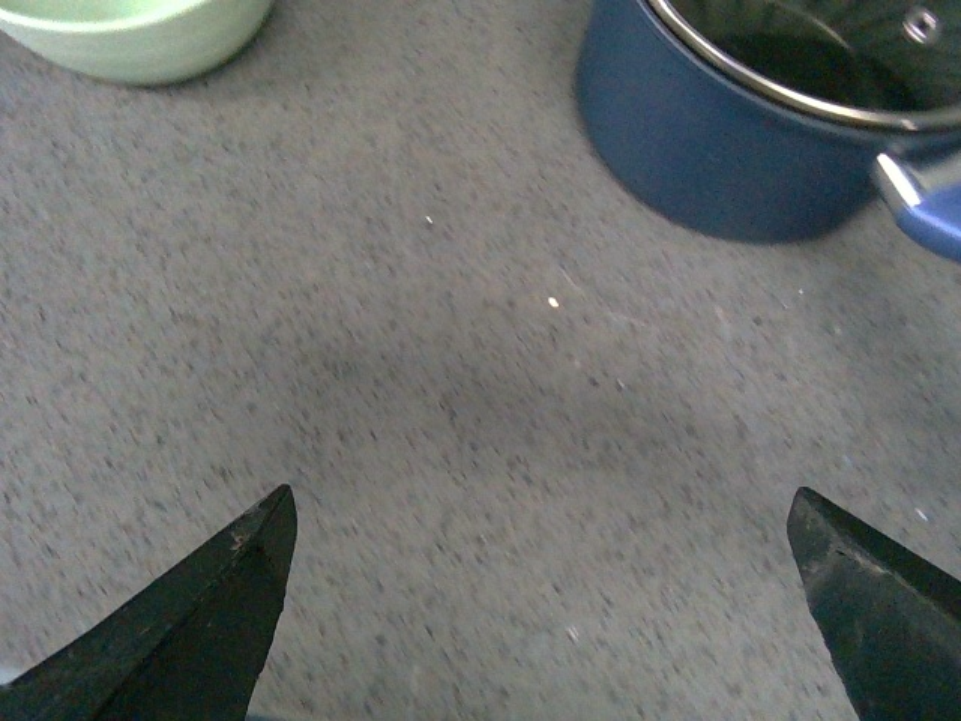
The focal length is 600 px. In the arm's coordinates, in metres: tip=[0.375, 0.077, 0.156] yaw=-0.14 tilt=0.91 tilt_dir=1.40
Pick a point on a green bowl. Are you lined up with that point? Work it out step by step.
Green bowl: at (117, 41)
Going straight down, the gripper lands at: (485, 561)
Error right in the image ≈ -0.143 m
Error up in the image ≈ 0.180 m
Image right, in the arm's axes = (cos(yaw), sin(yaw)) = (cos(-0.14), sin(-0.14)) = (0.990, -0.140)
Image up, in the arm's axes = (-sin(yaw), cos(yaw)) = (0.140, 0.990)
Move = error right × image right + error up × image up = -0.143 × (0.990, -0.140) + 0.180 × (0.140, 0.990) = (-0.116, 0.198) m
Target = tip + move = (0.375, 0.077) + (-0.116, 0.198) = (0.259, 0.275) m
Distance to move = √((-0.116)² + 0.198²) = 0.229 m
Lined up (within 0.02 m)? 0.229 ≥ 0.02, so no
